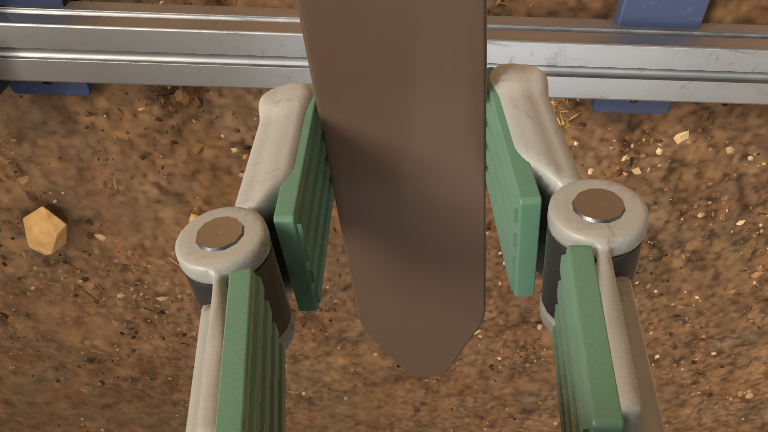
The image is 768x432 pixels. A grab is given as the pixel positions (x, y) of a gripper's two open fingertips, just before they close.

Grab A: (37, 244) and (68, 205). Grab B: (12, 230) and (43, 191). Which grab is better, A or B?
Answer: A

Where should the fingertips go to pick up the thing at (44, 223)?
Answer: [[14, 207], [82, 238]]

